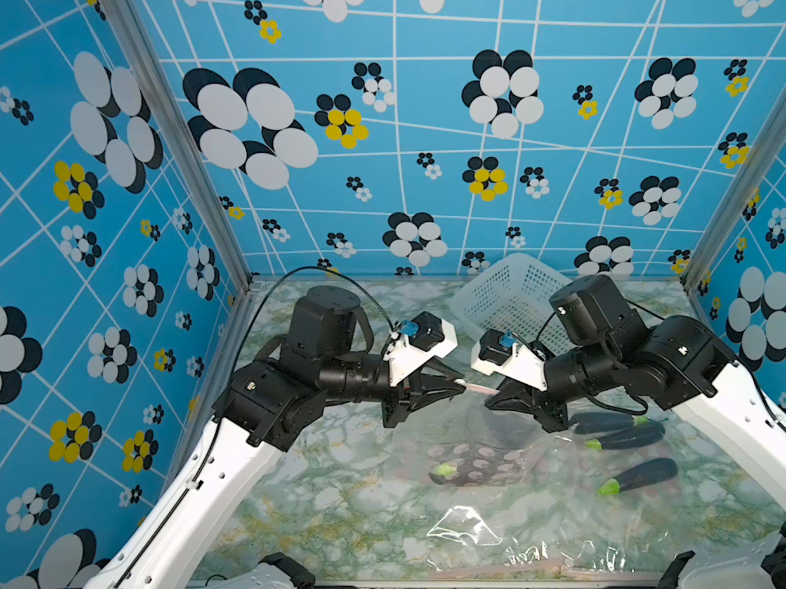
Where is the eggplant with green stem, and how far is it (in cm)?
(657, 469), 88.9 cm
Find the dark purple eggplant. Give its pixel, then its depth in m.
(637, 438), 0.914 m
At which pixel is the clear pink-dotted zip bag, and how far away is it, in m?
(655, 506), 0.861 m
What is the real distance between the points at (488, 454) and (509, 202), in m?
0.627
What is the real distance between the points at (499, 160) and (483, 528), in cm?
74.4
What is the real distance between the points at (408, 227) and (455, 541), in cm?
71.2
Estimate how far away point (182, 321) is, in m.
1.001
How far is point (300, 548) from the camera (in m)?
0.819
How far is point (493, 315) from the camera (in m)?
1.145
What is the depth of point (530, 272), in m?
1.144
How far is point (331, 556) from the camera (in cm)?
81.1
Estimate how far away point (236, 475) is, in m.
0.415
